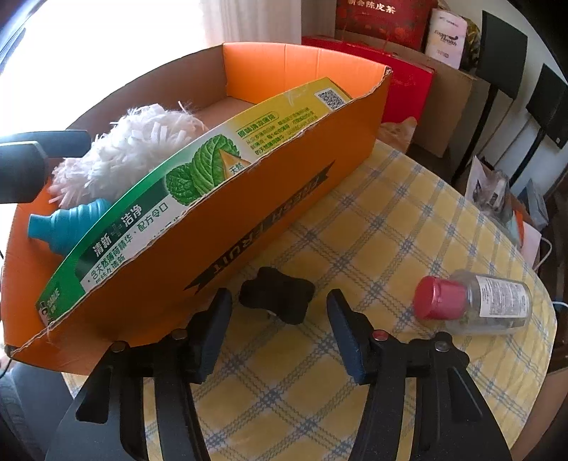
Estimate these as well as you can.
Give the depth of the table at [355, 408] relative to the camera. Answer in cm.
Approx. 9.2 cm.
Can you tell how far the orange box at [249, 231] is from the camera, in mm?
Approx. 94 mm.
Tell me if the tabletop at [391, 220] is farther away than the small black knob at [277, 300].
Yes.
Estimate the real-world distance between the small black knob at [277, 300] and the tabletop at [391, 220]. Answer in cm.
Approx. 11.0 cm.
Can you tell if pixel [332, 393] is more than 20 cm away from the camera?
No.
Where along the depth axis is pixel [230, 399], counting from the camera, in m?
Approx. 0.099 m.
